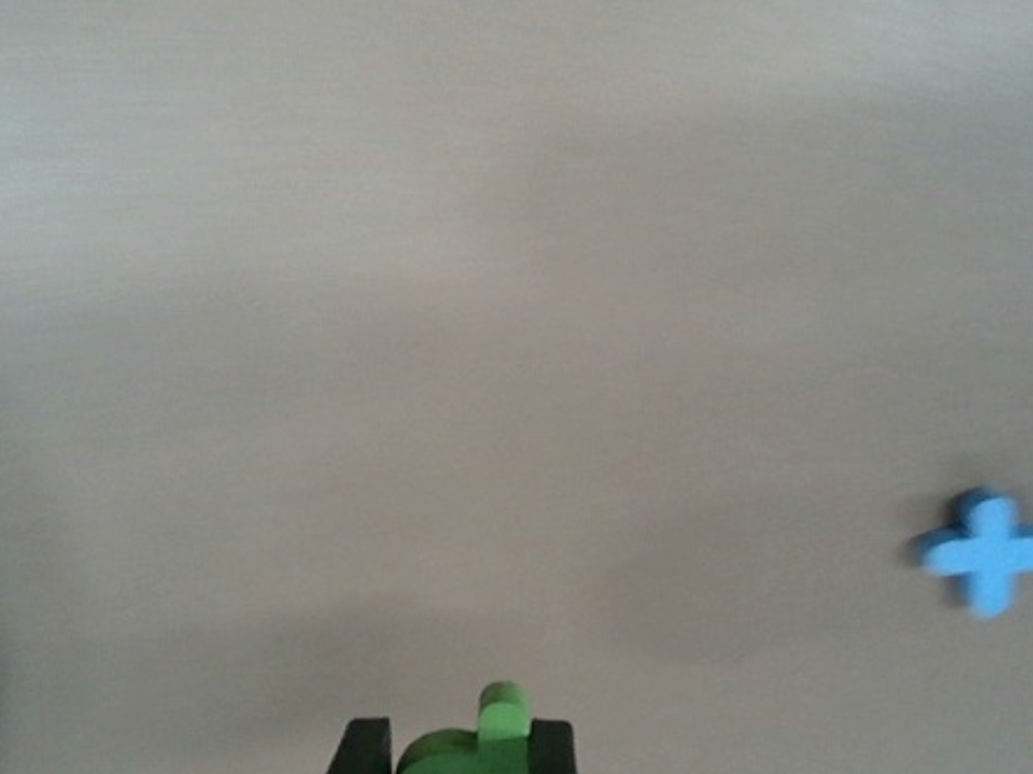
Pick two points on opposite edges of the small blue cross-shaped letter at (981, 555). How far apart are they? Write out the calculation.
Real size ~ 2.3 cm
Endpoints: (953, 586), (1021, 515)
Size in pixels = sqrt((1021 - 953)**2 + (586 - 515)**2) = 98 px
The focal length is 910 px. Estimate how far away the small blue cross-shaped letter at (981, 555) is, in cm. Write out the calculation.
Depth = focal length * real size / size in pixels = 910 * 2.3 / 98 = 21.4 cm
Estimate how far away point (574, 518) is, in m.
0.215
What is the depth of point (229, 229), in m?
0.196
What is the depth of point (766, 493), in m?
0.211
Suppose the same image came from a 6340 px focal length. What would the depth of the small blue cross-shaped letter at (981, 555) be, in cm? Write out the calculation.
Depth = focal length * real size / size in pixels = 6340 * 2.3 / 98 = 148.8 cm
